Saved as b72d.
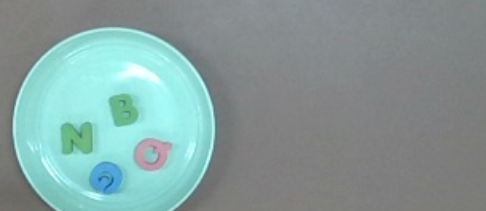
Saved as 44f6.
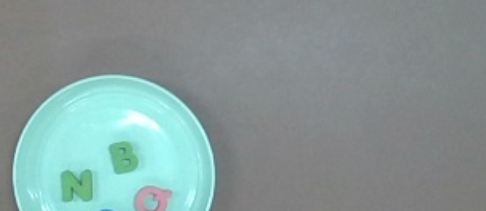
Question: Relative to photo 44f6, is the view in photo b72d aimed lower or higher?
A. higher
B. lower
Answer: B

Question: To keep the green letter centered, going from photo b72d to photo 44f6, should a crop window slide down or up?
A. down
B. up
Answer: A

